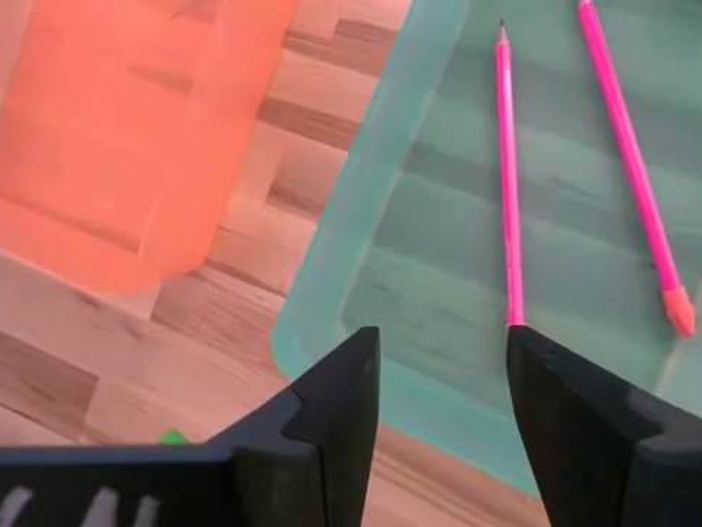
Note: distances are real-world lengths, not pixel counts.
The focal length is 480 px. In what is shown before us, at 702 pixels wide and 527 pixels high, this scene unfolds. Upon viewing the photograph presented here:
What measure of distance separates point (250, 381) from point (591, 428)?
0.792ft

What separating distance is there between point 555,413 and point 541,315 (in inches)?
7.03

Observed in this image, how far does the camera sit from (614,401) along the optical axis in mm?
66

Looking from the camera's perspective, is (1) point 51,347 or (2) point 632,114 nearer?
(2) point 632,114

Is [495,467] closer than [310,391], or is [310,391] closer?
[310,391]

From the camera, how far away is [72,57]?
31.8 centimetres

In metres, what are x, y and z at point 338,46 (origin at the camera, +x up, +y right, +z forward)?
(0.125, -0.007, 0.274)

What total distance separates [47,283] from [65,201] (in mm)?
53

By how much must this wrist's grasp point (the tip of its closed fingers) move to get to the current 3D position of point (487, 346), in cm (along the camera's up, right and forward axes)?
(-2.6, 5.1, 14.2)

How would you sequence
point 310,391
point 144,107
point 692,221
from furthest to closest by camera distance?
point 144,107 > point 692,221 > point 310,391

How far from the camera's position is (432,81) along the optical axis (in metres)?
0.259

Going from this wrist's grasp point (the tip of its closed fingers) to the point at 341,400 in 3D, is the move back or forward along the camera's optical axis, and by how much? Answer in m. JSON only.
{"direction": "back", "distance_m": 0.036}

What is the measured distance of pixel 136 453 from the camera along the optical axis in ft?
0.125

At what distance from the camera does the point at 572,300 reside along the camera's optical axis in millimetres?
239

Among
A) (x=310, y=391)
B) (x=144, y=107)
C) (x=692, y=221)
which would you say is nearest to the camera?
(x=310, y=391)

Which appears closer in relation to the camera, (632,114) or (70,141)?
(632,114)

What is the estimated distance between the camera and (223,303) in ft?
0.949

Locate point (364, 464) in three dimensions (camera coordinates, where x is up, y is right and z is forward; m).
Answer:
(-0.037, 0.003, 0.087)

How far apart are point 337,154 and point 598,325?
171mm

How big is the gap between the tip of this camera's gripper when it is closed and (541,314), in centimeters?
15.7

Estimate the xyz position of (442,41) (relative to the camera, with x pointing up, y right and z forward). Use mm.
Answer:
(123, 51, 258)

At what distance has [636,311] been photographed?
23.0cm

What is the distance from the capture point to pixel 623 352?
0.232 meters

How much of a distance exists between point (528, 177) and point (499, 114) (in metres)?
0.038

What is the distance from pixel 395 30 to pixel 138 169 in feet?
0.576

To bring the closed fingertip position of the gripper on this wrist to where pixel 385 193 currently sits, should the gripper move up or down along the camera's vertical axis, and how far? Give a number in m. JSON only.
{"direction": "up", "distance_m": 0.057}

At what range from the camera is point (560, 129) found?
0.241m
